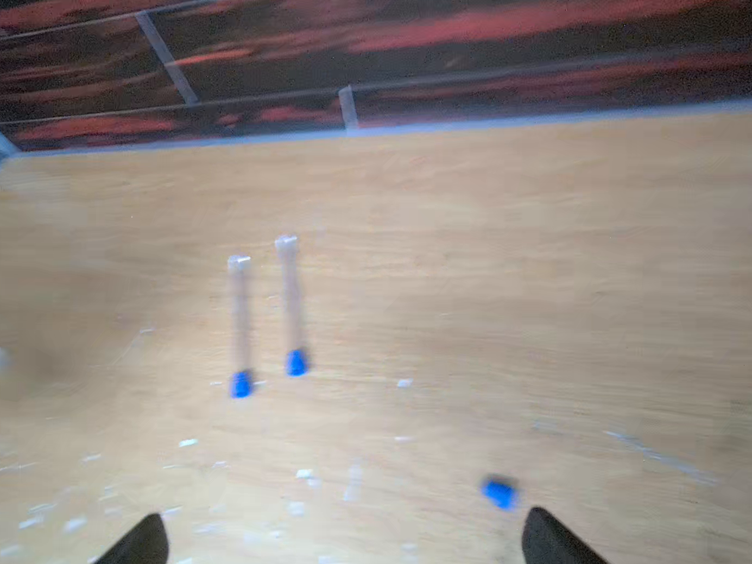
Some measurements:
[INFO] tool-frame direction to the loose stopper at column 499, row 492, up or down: down
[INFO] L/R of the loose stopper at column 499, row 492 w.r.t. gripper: right
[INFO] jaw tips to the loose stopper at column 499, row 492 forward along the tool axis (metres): 0.124
